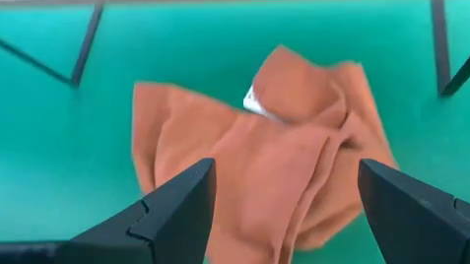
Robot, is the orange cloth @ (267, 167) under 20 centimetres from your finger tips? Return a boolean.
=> true
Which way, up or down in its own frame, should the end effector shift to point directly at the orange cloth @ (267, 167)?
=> down
